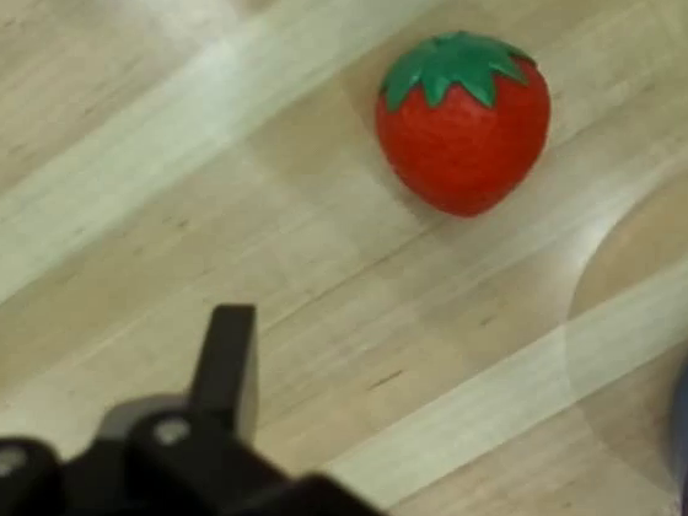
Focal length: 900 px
[request] How far does the spot at 586,181 lie from the point of view of this shot?
[reply] 268 millimeters
[request] Distance from camera to the strawberry @ 463,127 minus distance to the spot at 87,461: what is it?
[reply] 104 millimeters
[request] what depth is the spot at 445,162 at
[reply] 223 millimeters
